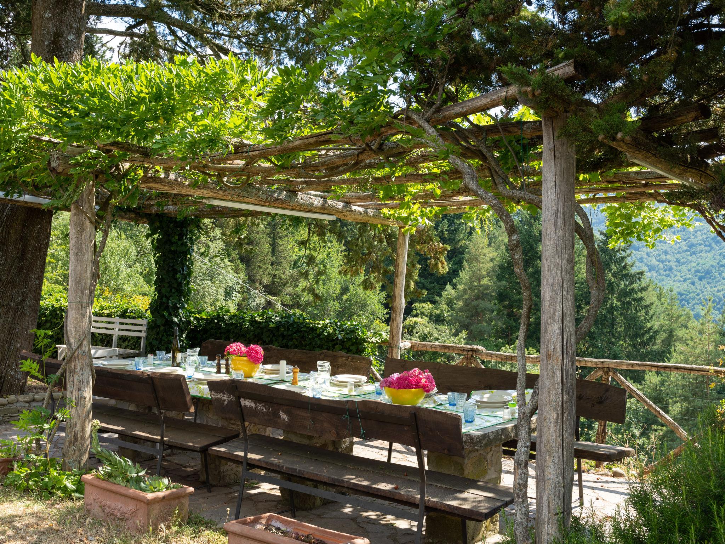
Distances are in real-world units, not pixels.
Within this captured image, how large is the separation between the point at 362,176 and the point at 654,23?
8.81 ft

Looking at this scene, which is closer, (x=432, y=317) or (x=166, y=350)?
(x=166, y=350)

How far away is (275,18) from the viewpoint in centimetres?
709

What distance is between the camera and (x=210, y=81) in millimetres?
3438

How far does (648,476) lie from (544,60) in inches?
76.6

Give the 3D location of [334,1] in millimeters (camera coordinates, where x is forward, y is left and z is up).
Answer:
(6633, 319, 3032)

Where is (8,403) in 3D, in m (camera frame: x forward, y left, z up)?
(6.71, 4.01, -1.49)

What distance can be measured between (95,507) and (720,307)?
42908 mm

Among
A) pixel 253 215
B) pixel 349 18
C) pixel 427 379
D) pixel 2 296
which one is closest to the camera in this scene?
pixel 349 18

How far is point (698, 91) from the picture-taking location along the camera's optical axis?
102 inches

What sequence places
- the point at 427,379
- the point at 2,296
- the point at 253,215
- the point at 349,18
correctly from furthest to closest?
the point at 253,215 → the point at 2,296 → the point at 427,379 → the point at 349,18

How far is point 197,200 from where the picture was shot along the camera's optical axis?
687 centimetres

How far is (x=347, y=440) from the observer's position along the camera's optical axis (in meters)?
4.44

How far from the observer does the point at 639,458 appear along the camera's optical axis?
3477 millimetres

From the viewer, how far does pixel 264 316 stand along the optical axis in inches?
353

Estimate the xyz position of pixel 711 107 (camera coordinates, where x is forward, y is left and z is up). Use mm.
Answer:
(2771, -1631, 771)

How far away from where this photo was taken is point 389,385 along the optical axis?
152 inches

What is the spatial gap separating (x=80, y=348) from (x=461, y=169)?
113 inches

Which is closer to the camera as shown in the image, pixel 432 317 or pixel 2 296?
pixel 2 296

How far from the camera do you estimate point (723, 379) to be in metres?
4.27

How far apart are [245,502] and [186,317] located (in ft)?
18.2

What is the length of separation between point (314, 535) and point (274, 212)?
15.0 ft
